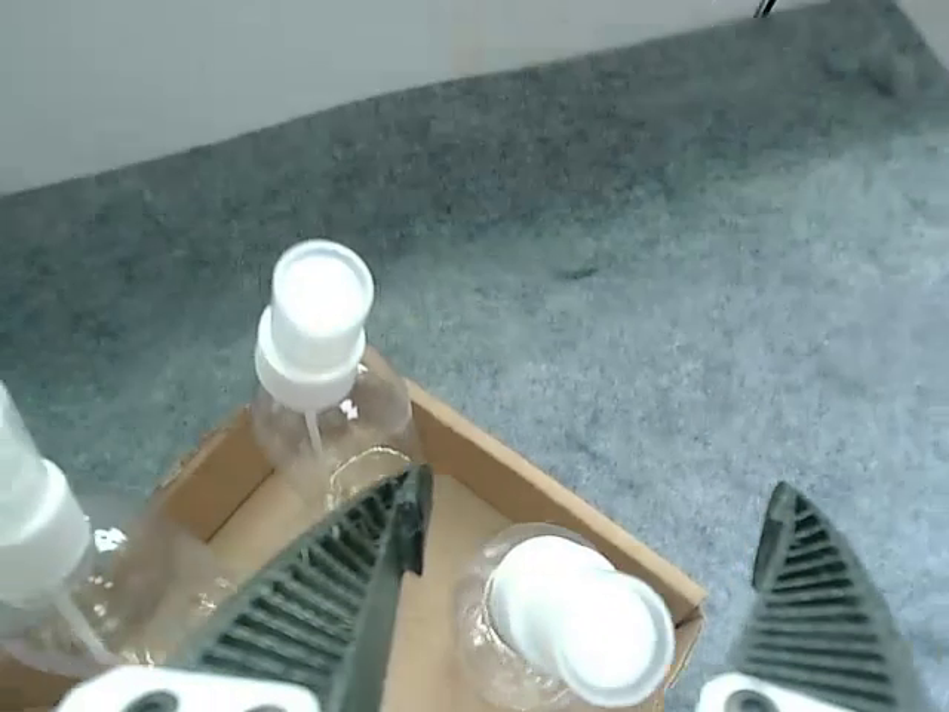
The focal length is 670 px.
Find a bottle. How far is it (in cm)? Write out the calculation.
Location: (331, 407)
Edge pixels: (254, 397), (379, 357)
Size in the image = sqrt((379 - 254)^2 + (397 - 357)^2) = 131 px
Actual size: about 3.4 cm
Depth = focal length * actual size / size in the image = 670 * 3.4 / 131 = 17.4 cm
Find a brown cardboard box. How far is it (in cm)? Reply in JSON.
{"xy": [223, 493], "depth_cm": 23.7}
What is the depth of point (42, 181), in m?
0.317
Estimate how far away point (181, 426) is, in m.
0.264
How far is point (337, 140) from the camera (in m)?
0.333
